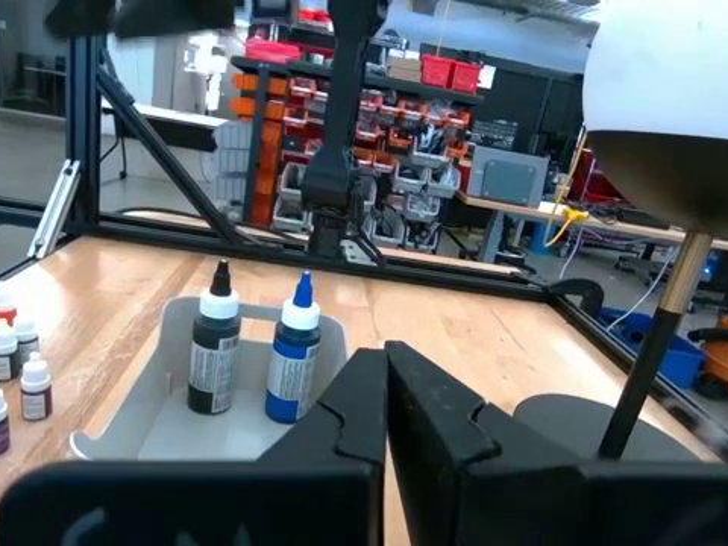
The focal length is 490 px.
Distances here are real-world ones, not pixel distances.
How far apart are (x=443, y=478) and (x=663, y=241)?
2.776 m

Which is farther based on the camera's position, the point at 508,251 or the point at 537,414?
the point at 508,251

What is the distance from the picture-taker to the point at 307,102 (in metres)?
2.237

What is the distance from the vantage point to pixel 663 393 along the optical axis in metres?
0.539

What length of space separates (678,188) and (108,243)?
0.669 metres

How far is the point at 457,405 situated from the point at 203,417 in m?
0.332

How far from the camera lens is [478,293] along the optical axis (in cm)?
77.1

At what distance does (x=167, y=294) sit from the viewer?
557 mm

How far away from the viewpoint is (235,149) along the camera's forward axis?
2606mm

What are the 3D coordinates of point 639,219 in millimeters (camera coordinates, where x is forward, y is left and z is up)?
(2561, -1389, 272)

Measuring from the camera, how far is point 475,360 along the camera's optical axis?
554mm

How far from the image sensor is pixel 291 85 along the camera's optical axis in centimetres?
224.6

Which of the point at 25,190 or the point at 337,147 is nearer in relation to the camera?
the point at 337,147

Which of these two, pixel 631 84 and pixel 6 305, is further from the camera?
pixel 6 305

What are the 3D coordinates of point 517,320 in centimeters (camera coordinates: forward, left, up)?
(69.7, -21.3, -6.6)

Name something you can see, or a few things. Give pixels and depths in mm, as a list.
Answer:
- black-labelled bottle (210, 360): 351 mm

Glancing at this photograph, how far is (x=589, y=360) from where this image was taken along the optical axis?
2.011 ft

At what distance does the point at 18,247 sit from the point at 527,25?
14.491 ft
